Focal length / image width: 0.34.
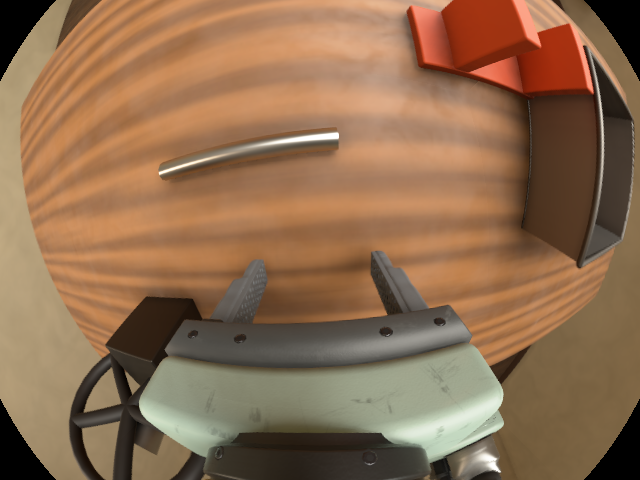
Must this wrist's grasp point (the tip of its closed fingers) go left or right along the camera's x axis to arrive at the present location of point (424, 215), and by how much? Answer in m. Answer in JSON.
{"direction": "right", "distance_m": 0.089}

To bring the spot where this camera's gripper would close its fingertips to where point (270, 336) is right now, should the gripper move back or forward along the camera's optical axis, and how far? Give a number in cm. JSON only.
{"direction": "back", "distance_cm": 9.5}

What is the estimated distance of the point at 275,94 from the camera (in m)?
0.13

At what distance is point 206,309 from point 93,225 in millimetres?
190

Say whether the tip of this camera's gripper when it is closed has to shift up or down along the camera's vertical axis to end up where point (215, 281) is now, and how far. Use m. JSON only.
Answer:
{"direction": "down", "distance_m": 0.019}

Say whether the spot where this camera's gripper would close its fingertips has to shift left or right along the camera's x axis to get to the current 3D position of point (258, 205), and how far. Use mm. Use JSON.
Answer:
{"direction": "left", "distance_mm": 46}

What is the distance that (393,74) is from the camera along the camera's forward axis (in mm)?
121

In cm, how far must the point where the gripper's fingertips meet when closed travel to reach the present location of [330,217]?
3.9

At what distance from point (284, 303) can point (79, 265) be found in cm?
35.0

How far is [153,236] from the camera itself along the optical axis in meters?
0.17

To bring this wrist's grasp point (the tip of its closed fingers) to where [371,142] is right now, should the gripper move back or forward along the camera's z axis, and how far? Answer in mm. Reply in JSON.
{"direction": "back", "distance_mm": 20}

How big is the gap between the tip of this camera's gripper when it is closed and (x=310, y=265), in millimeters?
20

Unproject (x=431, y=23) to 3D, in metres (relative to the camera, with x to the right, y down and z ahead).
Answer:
(0.087, -0.169, 0.089)

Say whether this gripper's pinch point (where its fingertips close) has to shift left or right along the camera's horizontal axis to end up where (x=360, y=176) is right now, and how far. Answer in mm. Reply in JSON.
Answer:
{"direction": "right", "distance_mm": 32}

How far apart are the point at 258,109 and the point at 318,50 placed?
0.06 m

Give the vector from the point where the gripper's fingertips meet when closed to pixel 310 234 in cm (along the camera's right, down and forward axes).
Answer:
(-0.6, -2.5, 0.8)

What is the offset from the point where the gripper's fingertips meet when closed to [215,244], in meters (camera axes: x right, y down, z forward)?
(-0.090, -0.017, 0.010)

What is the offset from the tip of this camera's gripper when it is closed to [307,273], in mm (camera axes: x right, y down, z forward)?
(-9, 8, 22)

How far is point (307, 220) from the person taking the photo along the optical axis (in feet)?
0.55

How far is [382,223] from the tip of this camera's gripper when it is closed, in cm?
6.2
